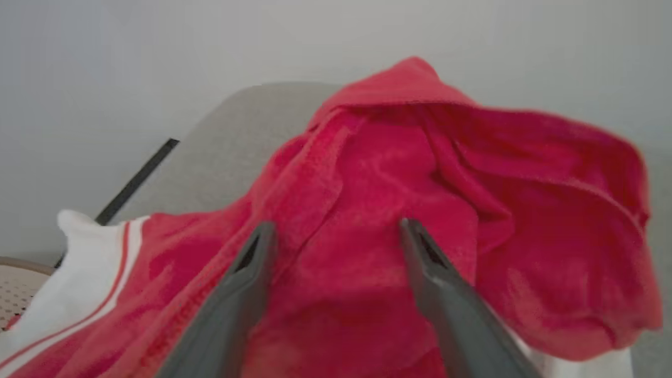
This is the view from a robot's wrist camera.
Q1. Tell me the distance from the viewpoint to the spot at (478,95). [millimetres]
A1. 377 millimetres.

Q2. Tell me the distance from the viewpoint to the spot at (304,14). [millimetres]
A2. 349 millimetres.

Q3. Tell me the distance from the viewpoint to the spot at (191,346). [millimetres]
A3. 61 millimetres.

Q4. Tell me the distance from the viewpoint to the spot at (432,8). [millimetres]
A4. 310 millimetres.

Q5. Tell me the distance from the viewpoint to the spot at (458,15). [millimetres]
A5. 309 millimetres.

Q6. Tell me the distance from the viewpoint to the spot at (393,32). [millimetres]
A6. 341 millimetres.

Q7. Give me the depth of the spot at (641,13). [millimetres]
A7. 262 millimetres.

